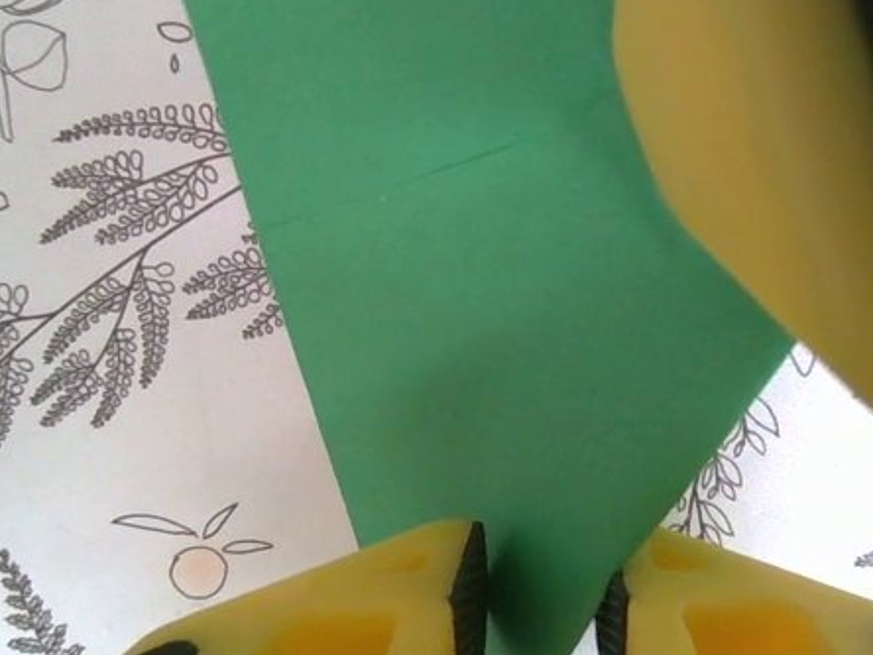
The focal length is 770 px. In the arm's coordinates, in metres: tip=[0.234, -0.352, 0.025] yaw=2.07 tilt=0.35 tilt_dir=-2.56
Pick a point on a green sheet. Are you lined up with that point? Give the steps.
Green sheet: at (525, 351)
Spot straight below the gripper: (541, 532)
Offset right in the image ≈ -0.002 m
Offset up in the image ≈ 0.024 m
Image right, in the arm's axes = (cos(yaw), sin(yaw)) = (cos(2.07), sin(2.07)) = (-0.479, 0.878)
Image up, in the arm's axes = (-sin(yaw), cos(yaw)) = (-0.878, -0.479)
Move = offset right × image right + offset up × image up = -0.002 × (-0.479, 0.878) + 0.024 × (-0.878, -0.479) = (-0.020, -0.013) m
Target = tip + move = (0.234, -0.352) + (-0.020, -0.013) = (0.214, -0.365) m
Length of the move = √((-0.020)² + (-0.013)²) = 0.024 m
Lined up (within 0.02 m)? 0.024 ≥ 0.02, so no
